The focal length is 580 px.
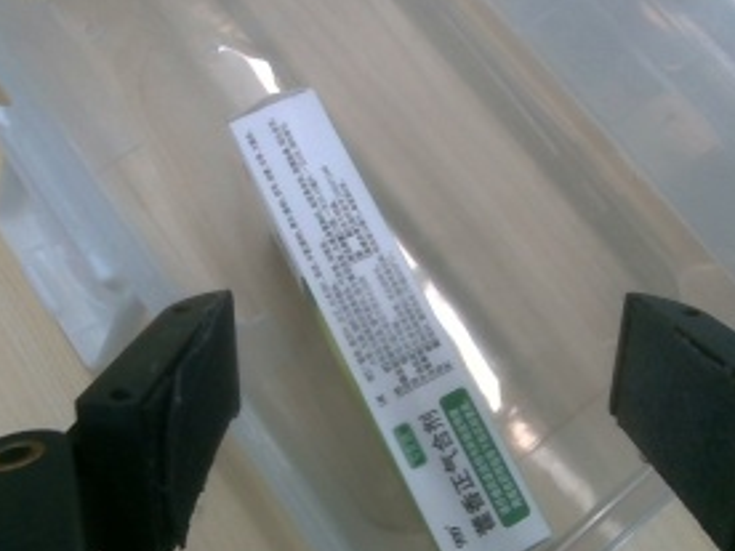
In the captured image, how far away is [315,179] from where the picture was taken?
161mm

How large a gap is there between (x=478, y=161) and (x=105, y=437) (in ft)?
0.767

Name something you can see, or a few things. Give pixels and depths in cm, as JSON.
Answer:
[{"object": "box", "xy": [387, 315], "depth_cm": 15.3}]

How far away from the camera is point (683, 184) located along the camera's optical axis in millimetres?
275

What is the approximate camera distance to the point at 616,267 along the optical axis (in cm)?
26.3

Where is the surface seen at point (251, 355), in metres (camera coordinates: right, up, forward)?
(-0.049, -0.034, 0.246)

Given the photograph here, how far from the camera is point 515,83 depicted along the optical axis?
283 millimetres

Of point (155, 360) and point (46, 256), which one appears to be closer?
point (155, 360)

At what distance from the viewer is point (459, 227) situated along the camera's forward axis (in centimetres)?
26.4

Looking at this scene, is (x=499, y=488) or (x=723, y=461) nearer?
(x=723, y=461)

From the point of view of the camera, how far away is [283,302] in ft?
0.827

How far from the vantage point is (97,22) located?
28.1cm

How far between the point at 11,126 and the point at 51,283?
5.5cm

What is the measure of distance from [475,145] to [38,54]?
21.2 cm

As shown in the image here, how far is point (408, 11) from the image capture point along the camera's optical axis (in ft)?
0.953

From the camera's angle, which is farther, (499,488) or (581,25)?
(581,25)

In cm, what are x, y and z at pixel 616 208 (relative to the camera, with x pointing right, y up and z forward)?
(11.6, 3.1, 27.0)

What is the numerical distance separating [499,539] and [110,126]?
0.239 meters
